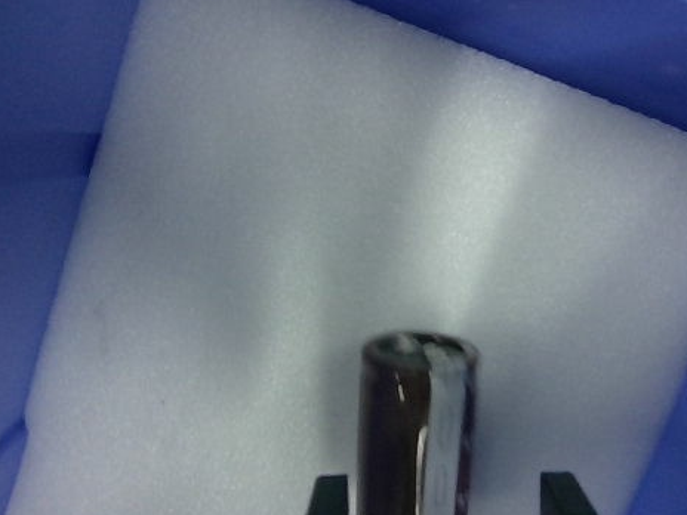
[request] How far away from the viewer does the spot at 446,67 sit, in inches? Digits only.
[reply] 7.9
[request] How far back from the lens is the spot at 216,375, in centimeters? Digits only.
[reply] 21.8
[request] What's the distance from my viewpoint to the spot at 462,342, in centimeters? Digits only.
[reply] 20.7
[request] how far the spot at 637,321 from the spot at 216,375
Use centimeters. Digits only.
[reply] 13.4
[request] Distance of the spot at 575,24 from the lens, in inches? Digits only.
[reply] 6.5
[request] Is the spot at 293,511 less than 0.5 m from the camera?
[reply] Yes.
